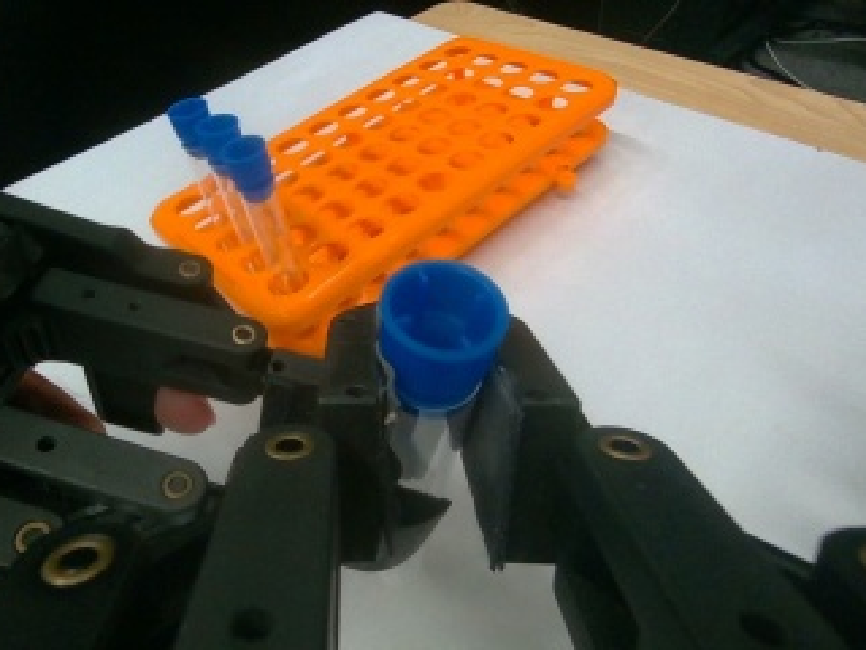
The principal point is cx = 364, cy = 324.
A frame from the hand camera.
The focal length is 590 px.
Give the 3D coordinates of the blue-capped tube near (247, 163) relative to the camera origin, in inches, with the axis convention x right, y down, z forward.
[-1.6, -2.1, 7.9]

